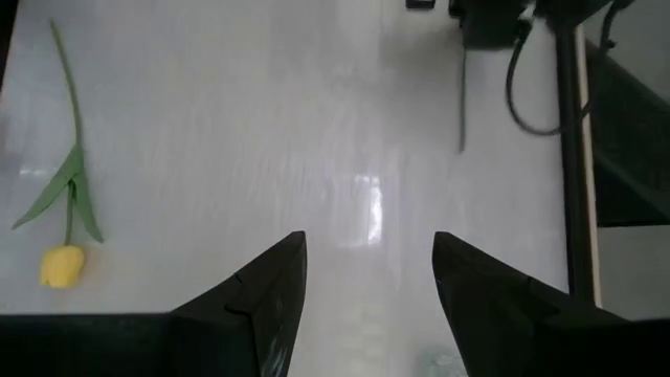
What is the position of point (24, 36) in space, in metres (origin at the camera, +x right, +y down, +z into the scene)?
(-0.392, -0.190, 0.418)

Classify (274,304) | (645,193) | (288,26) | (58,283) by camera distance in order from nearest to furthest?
(274,304) < (58,283) < (288,26) < (645,193)

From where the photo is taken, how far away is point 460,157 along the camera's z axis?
442 mm

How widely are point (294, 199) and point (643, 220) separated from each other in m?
0.896

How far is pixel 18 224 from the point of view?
38.4 cm

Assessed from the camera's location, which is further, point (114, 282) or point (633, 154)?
point (633, 154)

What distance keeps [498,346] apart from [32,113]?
1.771 ft

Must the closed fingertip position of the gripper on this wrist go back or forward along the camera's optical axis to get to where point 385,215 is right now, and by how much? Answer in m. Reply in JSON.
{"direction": "forward", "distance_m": 0.314}

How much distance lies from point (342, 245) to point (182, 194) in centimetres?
20.4

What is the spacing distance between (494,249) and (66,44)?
59.9 cm

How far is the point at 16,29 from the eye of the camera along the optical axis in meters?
0.418

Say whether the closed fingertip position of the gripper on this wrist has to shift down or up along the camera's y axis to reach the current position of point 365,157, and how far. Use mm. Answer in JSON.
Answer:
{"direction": "up", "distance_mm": 59}

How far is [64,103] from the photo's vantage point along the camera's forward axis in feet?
1.347

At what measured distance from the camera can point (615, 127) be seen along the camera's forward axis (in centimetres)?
75.5

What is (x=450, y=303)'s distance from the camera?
92mm

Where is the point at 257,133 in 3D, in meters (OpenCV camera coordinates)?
(-0.104, -0.070, 0.428)

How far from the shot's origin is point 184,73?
0.431 m

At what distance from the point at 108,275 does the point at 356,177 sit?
31.3 centimetres

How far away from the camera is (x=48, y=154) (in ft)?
1.311

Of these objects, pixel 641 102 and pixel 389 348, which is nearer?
pixel 389 348

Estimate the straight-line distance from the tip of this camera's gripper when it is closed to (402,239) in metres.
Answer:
0.322

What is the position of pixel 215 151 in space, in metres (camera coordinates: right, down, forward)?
(-0.155, -0.047, 0.420)

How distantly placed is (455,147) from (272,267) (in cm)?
41.0

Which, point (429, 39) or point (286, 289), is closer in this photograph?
point (286, 289)

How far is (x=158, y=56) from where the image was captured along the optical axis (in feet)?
1.412

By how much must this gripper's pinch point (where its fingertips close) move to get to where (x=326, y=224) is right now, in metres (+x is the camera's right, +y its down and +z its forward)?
(-0.027, 0.025, 0.307)

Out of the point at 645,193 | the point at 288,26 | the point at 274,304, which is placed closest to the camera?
the point at 274,304
